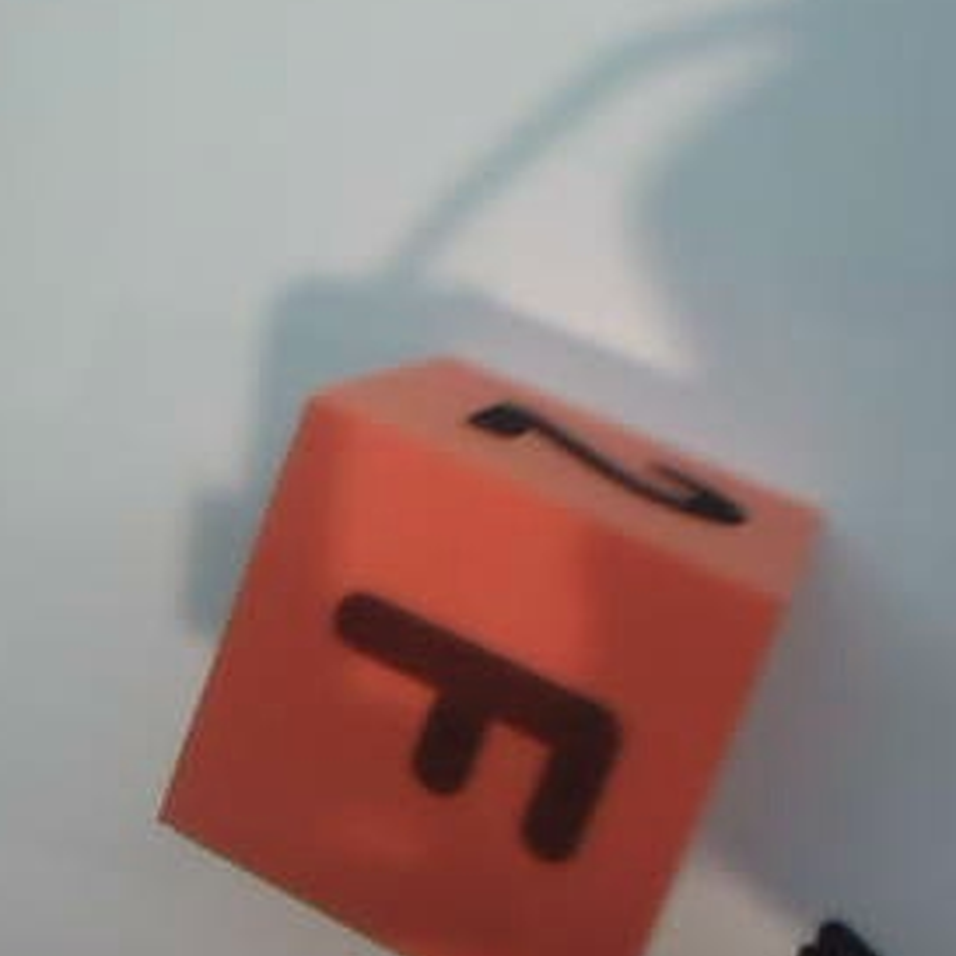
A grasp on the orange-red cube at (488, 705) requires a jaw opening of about 5cm.
